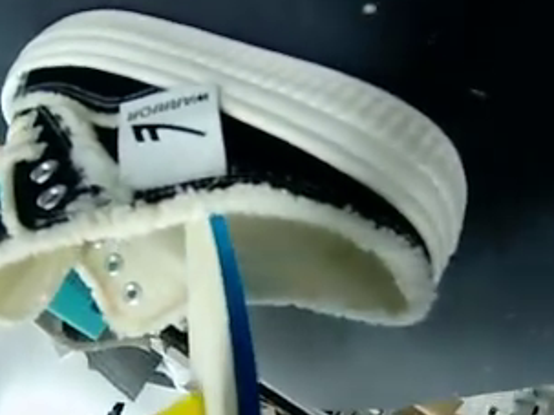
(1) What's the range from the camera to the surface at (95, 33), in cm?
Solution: Somewhere near 15.0 centimeters.
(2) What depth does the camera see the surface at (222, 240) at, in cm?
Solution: 11.4 centimeters from the camera.
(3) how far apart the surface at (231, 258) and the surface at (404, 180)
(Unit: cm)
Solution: Approximately 5.7 centimeters.
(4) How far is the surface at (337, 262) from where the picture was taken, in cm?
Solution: The surface at (337, 262) sits about 13.4 centimeters away.
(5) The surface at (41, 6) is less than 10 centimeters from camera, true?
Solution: No
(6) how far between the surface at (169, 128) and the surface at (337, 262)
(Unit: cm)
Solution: ~7.3 centimeters
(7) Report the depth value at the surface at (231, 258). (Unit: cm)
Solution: It's roughly 11.1 centimeters from the lens.
